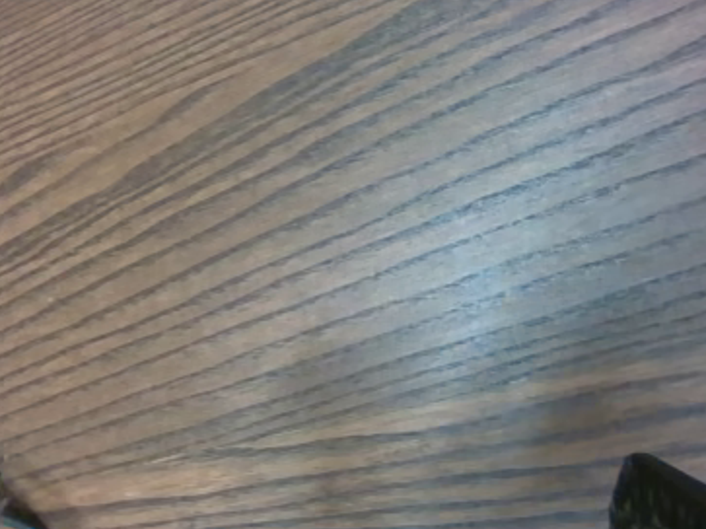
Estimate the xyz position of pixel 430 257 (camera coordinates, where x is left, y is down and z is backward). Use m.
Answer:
(-0.022, -0.002, -0.186)

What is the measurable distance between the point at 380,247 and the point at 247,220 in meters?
0.045

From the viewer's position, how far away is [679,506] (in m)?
0.083

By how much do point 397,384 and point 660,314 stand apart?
72mm

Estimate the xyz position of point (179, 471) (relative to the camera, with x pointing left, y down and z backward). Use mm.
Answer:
(56, 67, -202)

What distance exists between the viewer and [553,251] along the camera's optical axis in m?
0.177

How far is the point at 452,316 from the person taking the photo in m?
0.182

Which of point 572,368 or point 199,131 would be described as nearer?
point 572,368

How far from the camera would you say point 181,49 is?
8.55 inches

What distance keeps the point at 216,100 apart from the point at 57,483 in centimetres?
14.4

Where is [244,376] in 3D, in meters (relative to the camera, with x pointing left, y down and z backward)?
(0.035, 0.035, -0.198)

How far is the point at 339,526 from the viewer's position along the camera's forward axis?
186 millimetres

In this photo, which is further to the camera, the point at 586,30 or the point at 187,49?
the point at 187,49

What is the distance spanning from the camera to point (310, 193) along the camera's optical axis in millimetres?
198

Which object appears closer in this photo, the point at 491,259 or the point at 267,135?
the point at 491,259

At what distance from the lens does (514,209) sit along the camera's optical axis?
181 mm

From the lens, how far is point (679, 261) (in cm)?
16.8

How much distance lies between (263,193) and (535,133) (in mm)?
85

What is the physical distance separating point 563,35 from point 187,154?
0.123 meters

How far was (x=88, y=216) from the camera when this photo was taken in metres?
0.221
